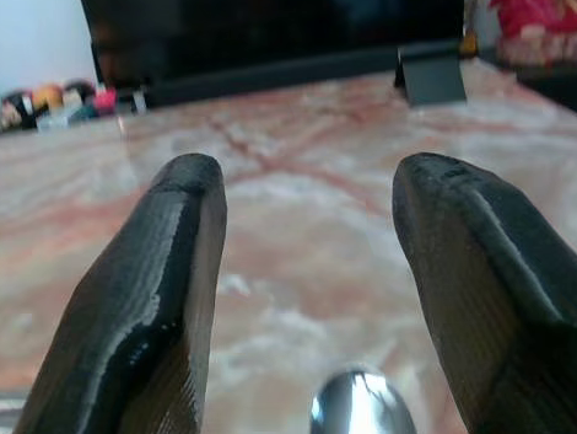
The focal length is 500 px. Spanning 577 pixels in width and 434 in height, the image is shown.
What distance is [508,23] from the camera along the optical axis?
135.4 cm

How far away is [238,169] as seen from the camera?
53.4 centimetres

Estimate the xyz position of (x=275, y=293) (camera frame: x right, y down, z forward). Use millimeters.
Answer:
(-9, 51, 331)

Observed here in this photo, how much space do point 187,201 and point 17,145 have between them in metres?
0.876

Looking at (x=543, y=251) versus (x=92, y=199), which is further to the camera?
(x=92, y=199)

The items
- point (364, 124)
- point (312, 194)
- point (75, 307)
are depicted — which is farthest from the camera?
point (364, 124)

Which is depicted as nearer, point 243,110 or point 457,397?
point 457,397

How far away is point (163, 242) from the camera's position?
63mm

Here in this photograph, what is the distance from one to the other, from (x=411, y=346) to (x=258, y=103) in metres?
0.574

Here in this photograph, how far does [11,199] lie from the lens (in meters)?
0.548

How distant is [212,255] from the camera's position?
0.078m

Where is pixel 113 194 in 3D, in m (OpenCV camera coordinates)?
(-0.188, -0.024, 0.517)

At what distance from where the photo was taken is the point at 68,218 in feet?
1.569

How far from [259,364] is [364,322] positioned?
6.6cm

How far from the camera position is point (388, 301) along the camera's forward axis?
0.309 meters

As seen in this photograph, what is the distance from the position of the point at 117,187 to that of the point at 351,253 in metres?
0.296

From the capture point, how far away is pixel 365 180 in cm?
46.6
